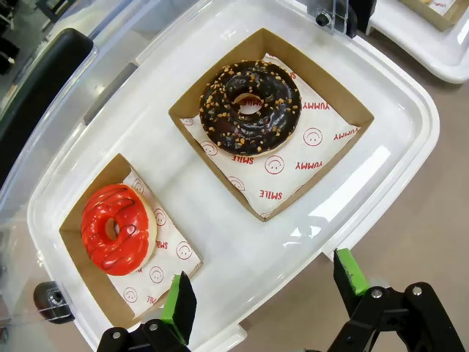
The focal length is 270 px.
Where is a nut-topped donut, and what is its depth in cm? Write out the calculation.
Position in the image: (242, 133)
Endpoints: (200, 108), (300, 108)
Apparent size = 300 − 200 = 100 px
Physical size ≈ 9.3 cm
Depth = focal length × physical size / apparent size = 270 × 9.3 / 100 = 25.1 cm
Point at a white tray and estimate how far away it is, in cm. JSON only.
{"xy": [251, 256], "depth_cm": 22.5}
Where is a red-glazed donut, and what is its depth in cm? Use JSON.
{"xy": [141, 225], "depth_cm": 23.0}
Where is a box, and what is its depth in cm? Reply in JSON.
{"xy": [262, 42], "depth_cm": 25.4}
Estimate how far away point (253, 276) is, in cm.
22.3
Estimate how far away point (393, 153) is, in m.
0.220
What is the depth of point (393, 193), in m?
0.207
